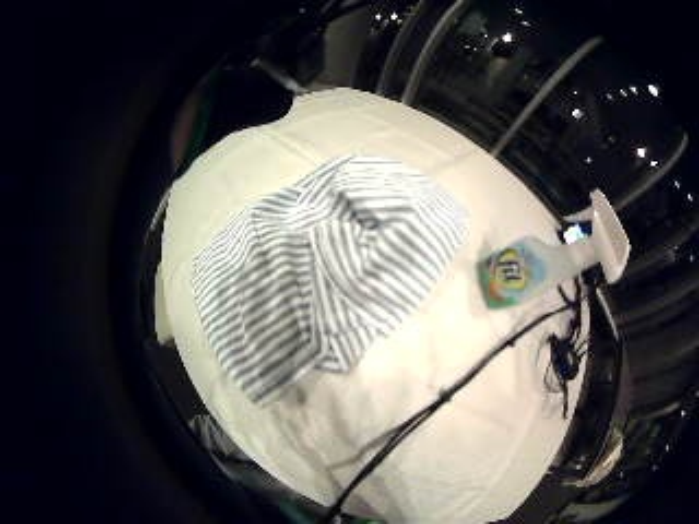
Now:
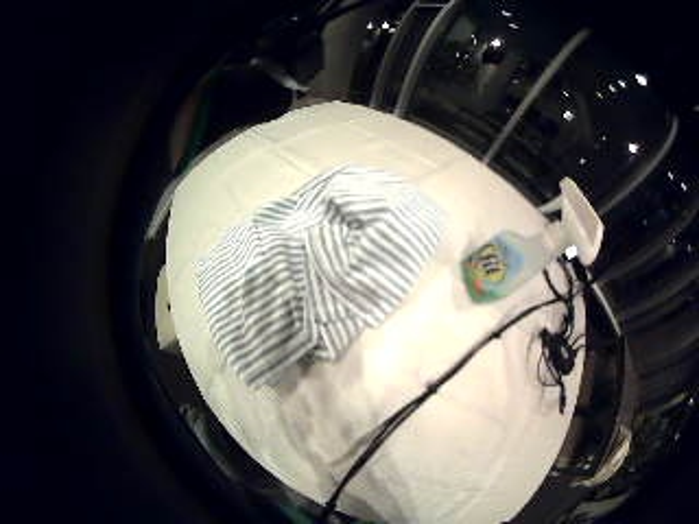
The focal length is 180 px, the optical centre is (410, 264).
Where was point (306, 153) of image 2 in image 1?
[312, 140]
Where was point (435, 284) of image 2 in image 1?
[451, 288]
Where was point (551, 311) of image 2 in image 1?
[559, 315]
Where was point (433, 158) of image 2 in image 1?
[446, 150]
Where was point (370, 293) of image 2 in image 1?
[385, 301]
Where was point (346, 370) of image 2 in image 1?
[356, 380]
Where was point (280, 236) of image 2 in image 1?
[282, 233]
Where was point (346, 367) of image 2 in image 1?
[356, 378]
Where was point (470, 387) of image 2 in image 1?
[481, 394]
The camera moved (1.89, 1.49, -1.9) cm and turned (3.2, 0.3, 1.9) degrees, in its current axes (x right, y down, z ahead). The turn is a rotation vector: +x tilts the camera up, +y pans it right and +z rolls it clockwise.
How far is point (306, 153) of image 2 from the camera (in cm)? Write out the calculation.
In image 1: (312, 140)
Lens distortion: too large to triangulate
Depth by eye ≈ 31.1 cm
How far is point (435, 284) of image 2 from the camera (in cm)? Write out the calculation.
In image 1: (451, 288)
Lens distortion: small
With the camera's turn undone = (451, 288) rotated by (-3.2, -0.3, -1.9) degrees = (451, 297)
Disparity in x = 451 − 435 = 16 px
Pixels from centre = 451 − 410 = 41 px
Depth = (focal length × move right − pixels from centre × move ahead) / disparity = (180 × 1.89 − 41 × (-1.9)) / 16 = (340.2 − (-77.9)) / 16 = 418.1 / 16 = 26.1 cm
